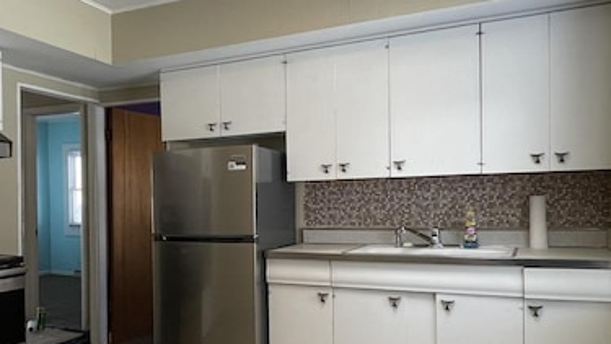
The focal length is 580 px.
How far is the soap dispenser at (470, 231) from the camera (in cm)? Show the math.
Edges: (470, 208), (470, 248)
Actual size ~ 23.2 cm
Apparent size = 248 - 208 = 40 px
Distance from the camera = focal length * actual size / apparent size = 580 * 23.2 / 40 = 336.4 cm
